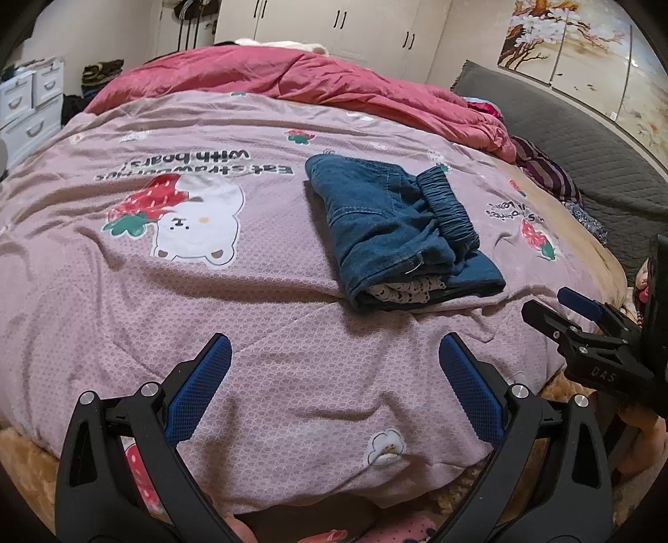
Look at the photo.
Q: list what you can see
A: A bed with a strawberry-print cover and a red-pink duvet, folded denim, white cabinets, a small white drawer unit, floral wall panels, a grey quilted headboard and black grippers with blue pads.
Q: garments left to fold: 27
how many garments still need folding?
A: There are 27 garments left to fold.
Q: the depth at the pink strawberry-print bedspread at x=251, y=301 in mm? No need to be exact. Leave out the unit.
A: 168
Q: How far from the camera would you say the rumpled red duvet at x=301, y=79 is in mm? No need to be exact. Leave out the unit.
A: 667
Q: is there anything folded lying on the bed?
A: Yes, folded denim
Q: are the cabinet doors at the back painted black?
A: No, they're white
